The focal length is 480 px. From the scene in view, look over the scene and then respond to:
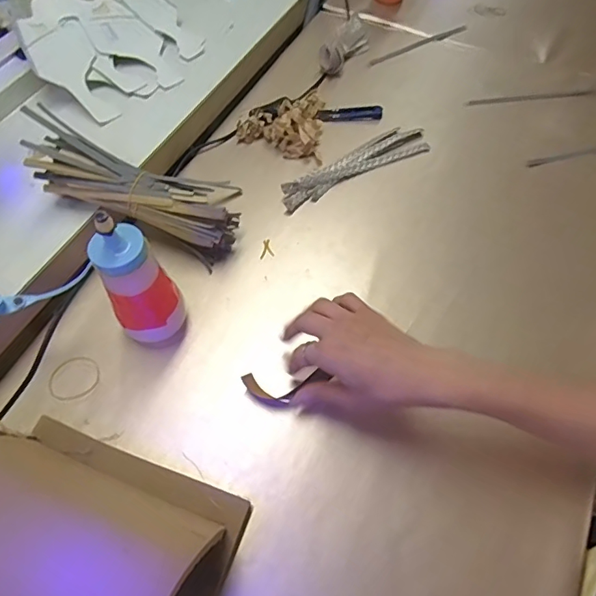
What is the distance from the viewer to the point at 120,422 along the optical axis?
0.44m

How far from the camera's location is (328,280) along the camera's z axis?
0.53 meters

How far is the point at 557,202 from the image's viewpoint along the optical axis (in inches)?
23.00

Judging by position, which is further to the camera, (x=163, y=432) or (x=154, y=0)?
(x=154, y=0)

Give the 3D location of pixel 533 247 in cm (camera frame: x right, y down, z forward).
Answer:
(26.8, -5.7, 54.7)

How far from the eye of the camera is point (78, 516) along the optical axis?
1.061 ft

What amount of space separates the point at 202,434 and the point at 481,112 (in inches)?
21.83

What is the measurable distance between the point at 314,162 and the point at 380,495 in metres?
0.40

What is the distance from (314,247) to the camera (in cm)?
54.6

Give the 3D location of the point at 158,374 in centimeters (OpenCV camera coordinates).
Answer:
(-13.5, 7.4, 46.6)

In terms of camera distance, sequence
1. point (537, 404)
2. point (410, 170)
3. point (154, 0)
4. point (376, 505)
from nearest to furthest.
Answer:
point (537, 404) < point (376, 505) < point (410, 170) < point (154, 0)

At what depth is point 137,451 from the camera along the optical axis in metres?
0.42

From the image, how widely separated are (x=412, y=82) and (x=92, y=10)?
0.46m

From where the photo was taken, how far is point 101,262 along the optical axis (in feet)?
1.27

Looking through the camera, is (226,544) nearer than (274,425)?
Yes

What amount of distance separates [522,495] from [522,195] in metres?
0.35

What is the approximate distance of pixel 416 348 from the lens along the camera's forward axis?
382mm

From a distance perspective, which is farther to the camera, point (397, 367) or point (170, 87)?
point (170, 87)

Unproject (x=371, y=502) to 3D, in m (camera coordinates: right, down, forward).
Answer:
(0.062, 0.172, 0.406)

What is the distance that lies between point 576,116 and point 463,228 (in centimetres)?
26.5

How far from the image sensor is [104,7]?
68.1cm

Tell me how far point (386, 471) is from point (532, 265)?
0.942 feet

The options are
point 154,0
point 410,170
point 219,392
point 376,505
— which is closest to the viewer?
point 376,505
